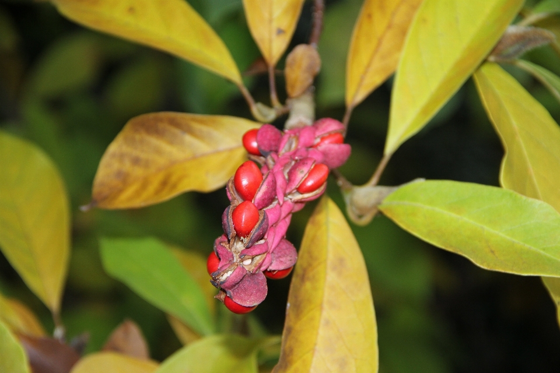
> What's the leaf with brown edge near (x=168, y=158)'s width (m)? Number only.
0.026
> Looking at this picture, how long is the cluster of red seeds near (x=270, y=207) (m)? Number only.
0.049
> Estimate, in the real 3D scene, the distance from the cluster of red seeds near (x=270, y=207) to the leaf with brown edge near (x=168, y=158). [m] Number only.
0.065
